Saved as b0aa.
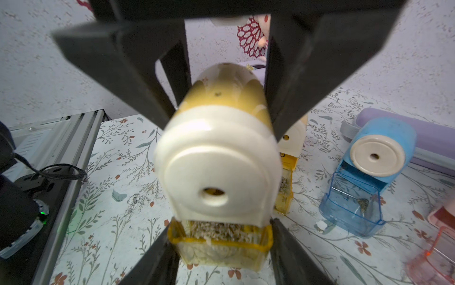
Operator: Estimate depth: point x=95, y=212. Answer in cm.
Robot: 20.6
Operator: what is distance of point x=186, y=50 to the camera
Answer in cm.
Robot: 9.2
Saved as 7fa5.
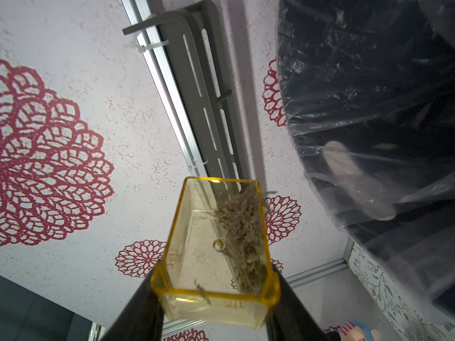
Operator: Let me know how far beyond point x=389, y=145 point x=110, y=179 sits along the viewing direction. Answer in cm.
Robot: 19.1
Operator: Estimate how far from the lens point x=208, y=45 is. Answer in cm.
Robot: 21.5
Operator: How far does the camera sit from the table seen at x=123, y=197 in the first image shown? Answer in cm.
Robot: 22.3
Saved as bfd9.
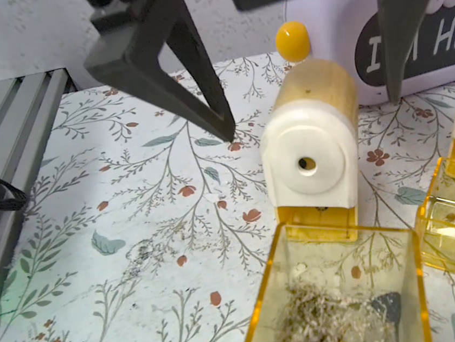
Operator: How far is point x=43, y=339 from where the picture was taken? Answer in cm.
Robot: 21.0
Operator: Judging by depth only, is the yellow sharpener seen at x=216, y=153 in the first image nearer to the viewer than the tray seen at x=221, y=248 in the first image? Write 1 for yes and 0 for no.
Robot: 1
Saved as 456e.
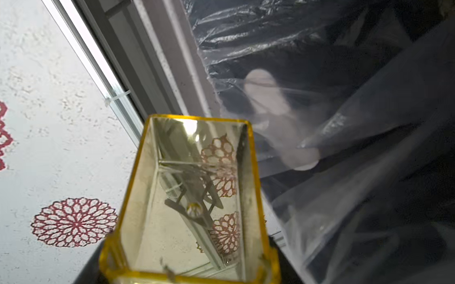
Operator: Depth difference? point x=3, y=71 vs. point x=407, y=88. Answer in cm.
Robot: 18.9
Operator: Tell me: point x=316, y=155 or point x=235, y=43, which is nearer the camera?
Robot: point x=316, y=155
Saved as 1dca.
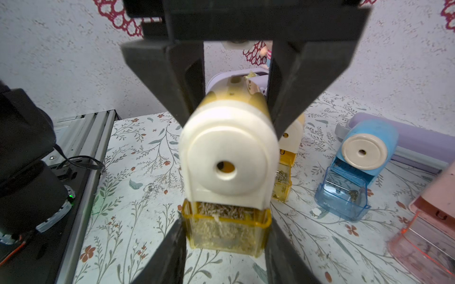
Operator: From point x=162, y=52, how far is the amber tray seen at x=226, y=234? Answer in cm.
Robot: 9.0
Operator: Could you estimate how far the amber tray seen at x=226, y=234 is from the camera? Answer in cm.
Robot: 9.0
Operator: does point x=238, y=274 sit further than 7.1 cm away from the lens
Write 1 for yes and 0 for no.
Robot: 1
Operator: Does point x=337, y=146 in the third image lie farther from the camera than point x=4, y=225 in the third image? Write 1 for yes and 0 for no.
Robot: 0
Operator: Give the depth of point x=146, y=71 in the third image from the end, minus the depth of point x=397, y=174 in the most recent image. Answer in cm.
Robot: -11.2
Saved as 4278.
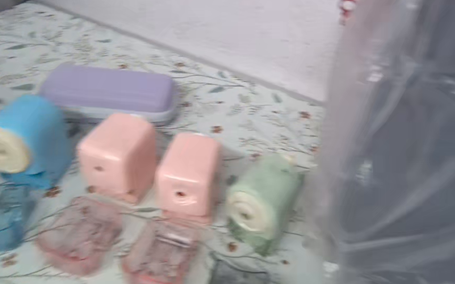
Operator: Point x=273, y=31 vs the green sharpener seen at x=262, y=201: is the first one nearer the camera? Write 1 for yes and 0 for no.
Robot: 0
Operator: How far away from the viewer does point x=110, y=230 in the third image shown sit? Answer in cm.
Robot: 26.3
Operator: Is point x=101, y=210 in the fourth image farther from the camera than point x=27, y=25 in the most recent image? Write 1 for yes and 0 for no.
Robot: 0
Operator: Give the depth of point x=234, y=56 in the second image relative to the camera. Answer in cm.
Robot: 32.3
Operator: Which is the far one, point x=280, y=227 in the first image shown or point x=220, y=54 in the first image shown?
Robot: point x=220, y=54 in the first image shown
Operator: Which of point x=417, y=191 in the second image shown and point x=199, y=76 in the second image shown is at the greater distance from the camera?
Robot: point x=199, y=76 in the second image shown
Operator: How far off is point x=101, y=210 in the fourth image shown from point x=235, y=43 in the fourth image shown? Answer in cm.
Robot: 50.1
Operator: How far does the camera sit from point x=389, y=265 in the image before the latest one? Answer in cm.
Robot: 16.9
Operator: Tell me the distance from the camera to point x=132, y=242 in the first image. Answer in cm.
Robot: 17.9
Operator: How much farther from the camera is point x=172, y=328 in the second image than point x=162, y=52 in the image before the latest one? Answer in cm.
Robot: 73.0
